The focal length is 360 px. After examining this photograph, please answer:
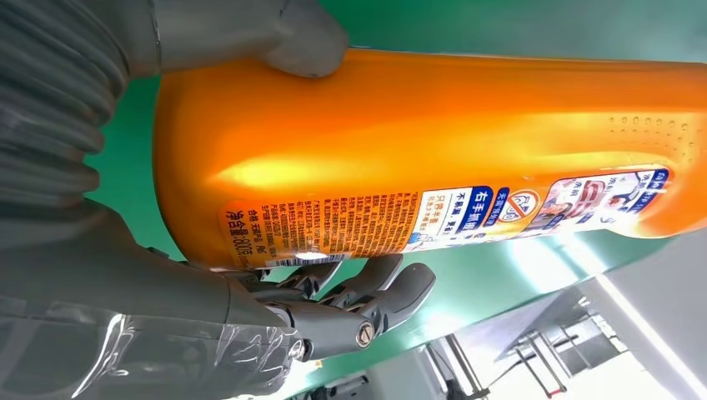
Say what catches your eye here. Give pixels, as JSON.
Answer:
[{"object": "bottle", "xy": [434, 159]}]

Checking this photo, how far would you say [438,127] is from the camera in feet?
0.436

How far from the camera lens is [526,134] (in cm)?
13.9
